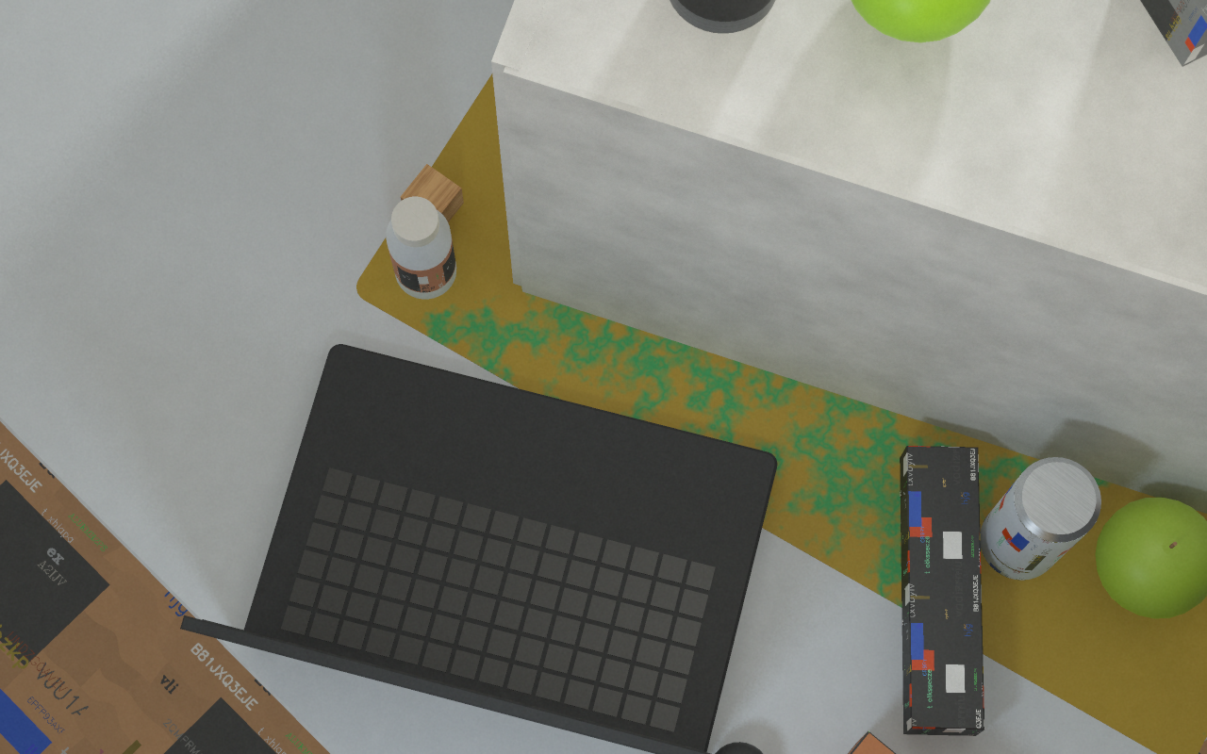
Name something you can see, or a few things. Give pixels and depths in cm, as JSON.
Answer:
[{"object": "bottle", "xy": [421, 249], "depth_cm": 146.8}, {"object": "laptop", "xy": [511, 552], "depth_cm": 149.2}]

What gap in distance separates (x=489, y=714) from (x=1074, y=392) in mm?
427

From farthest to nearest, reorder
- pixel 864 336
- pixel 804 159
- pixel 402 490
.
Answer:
pixel 402 490, pixel 864 336, pixel 804 159

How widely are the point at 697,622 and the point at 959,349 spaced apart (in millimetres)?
260

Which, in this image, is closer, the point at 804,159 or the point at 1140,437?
the point at 804,159

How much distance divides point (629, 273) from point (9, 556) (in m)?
0.945

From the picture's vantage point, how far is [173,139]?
1.581 metres

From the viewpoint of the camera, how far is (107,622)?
6.999 ft

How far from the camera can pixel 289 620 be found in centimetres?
147.8

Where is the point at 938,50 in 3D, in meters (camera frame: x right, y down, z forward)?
(0.176, -0.171, 1.194)

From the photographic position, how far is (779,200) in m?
1.232

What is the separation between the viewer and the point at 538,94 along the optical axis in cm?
120.3

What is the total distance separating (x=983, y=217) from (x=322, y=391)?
528 millimetres

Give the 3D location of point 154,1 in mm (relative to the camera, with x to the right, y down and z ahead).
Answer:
(-317, -265, 1609)

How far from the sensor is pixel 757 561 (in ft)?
4.937

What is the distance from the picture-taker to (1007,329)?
4.282 ft

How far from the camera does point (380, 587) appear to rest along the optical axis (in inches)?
58.48

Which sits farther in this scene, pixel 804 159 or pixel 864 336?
pixel 864 336
